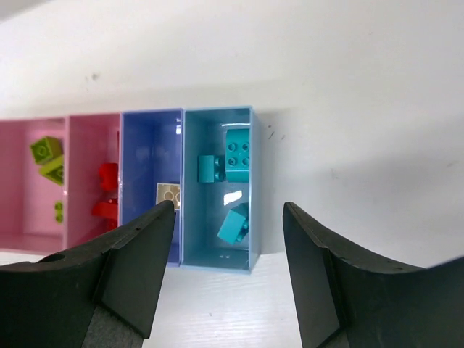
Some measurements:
The lime green brick at (46, 148) and the teal lego at (237, 138) differ in depth, and the closer of them is the teal lego.
The distance from the teal lego at (237, 138) to the lime green brick at (46, 148) is 0.28 metres.
The real-world width of the lime green brick at (46, 148) is close to 0.04 metres.
